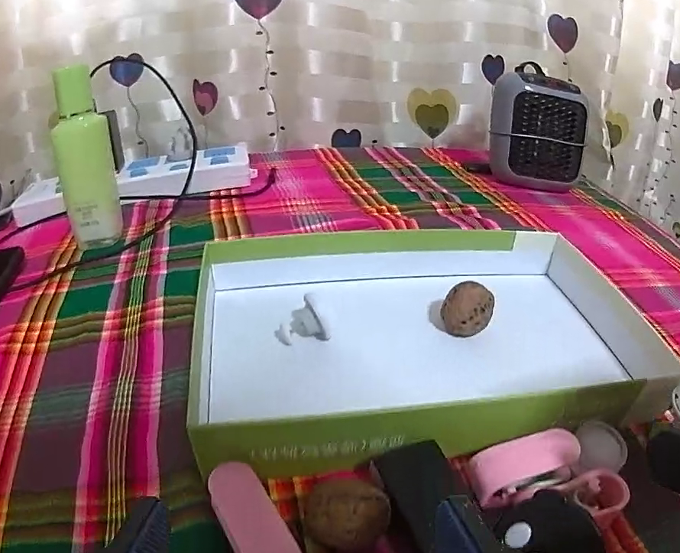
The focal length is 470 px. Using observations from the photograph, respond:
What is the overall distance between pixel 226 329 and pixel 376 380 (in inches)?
3.53

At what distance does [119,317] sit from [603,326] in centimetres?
30.2

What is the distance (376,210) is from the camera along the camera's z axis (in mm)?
410

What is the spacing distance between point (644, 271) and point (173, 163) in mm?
466

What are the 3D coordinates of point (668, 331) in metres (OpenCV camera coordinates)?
(0.242, 0.025, 0.283)

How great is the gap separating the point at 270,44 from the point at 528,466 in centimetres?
54.1

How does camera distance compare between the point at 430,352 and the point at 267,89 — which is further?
the point at 267,89

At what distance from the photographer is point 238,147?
0.500 meters

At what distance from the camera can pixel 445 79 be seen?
0.618 metres

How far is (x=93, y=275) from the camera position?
0.315 m

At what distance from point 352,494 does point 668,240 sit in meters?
0.487

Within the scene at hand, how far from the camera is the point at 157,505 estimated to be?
0.093 meters

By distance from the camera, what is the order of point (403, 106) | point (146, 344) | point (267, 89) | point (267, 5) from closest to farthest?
point (146, 344) < point (267, 5) < point (267, 89) < point (403, 106)

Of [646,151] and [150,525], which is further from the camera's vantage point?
[646,151]

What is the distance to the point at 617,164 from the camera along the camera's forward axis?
0.706 m

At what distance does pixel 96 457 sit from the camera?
0.177 metres

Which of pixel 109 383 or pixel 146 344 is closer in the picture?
pixel 109 383

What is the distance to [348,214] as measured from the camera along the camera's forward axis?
40.2 centimetres

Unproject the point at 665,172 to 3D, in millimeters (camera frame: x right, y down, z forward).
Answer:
(675, -258, 801)

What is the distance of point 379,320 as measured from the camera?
0.269 m

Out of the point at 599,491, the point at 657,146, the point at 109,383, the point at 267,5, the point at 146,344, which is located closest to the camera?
the point at 599,491

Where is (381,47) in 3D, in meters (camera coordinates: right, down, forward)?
(0.060, -0.312, 0.583)

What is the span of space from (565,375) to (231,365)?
181mm
